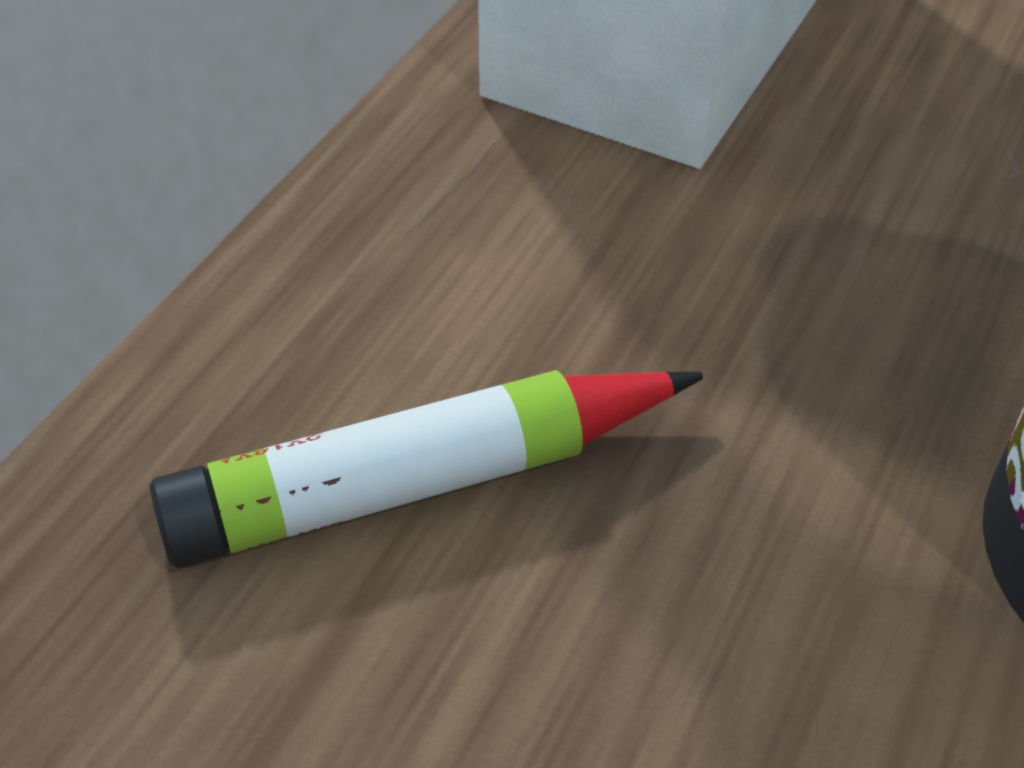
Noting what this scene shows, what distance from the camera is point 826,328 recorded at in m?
0.26

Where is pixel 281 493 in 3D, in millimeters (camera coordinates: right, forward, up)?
(-38, 218, -18)

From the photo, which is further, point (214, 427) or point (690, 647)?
point (214, 427)

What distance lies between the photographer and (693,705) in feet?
0.69

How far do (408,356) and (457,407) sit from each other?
3.2 cm

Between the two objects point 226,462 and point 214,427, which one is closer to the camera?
point 226,462

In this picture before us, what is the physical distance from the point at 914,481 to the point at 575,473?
0.06m

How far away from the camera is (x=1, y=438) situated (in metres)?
0.80

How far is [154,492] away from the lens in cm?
21.6

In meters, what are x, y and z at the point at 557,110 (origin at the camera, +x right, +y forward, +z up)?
(0.010, 0.302, 0.062)

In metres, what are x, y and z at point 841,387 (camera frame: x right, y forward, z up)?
(0.062, 0.253, -0.001)

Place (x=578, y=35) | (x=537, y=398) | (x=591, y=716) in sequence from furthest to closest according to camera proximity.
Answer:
(x=578, y=35), (x=537, y=398), (x=591, y=716)

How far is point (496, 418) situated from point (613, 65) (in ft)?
0.32

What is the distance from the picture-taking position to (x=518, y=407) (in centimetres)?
22.9

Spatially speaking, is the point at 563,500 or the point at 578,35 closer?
the point at 563,500

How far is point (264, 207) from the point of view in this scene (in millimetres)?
285

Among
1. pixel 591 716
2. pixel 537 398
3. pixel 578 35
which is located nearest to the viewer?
pixel 591 716

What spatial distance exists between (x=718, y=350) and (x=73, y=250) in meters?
0.62

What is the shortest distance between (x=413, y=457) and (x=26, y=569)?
0.07m

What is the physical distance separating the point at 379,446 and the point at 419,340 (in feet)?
0.14

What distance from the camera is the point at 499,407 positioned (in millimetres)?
228

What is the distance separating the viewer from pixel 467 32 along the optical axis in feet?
1.08

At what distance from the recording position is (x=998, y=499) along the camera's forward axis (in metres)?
0.22
